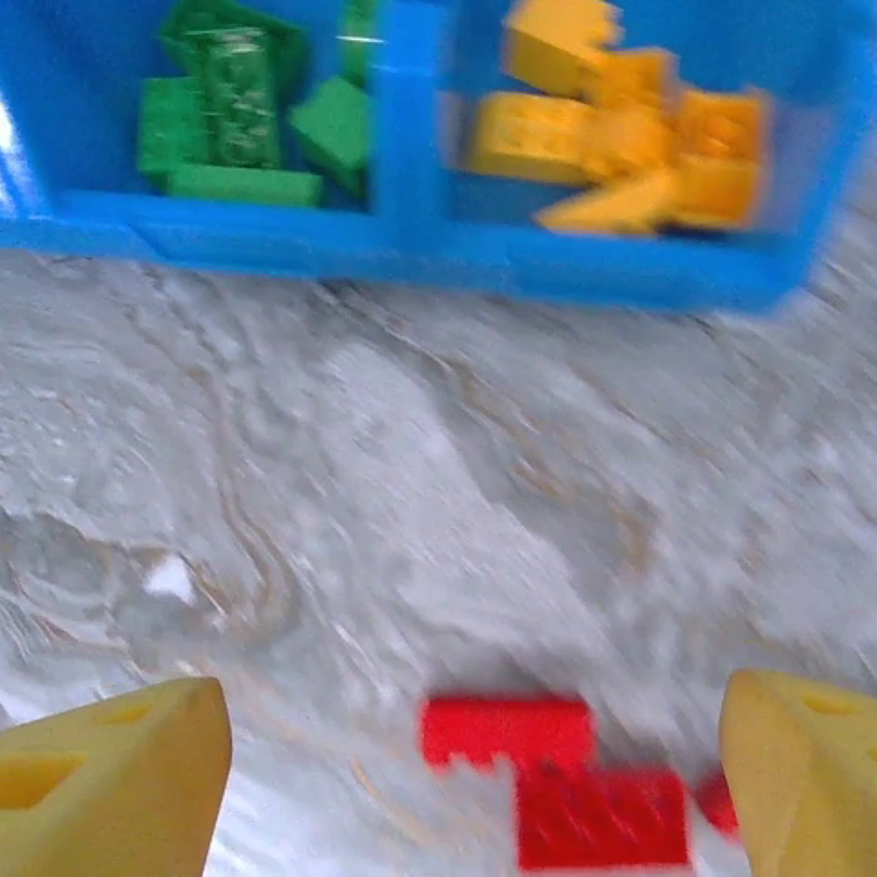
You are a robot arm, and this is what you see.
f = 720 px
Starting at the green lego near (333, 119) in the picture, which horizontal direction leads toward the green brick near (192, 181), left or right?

left

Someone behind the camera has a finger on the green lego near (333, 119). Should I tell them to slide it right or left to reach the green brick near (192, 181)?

left

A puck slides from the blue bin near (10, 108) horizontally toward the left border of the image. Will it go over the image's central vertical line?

no

